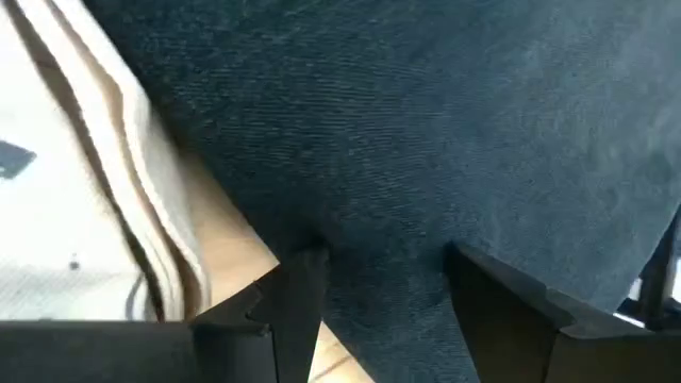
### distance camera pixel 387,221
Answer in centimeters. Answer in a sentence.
Measured from the camera, pixel 387,221 is 11.5 centimeters away.

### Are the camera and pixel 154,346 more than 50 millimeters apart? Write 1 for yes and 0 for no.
0

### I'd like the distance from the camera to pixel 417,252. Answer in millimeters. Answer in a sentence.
From where the picture was taken, pixel 417,252 is about 121 millimeters away.

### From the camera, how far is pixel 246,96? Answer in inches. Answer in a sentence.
The z-distance from the camera to pixel 246,96 is 3.6 inches.

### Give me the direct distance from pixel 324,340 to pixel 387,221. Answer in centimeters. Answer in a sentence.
Taking depth into account, pixel 324,340 and pixel 387,221 are 5.5 centimeters apart.

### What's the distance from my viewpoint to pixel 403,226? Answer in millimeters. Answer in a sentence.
Measured from the camera, pixel 403,226 is 117 millimeters away.

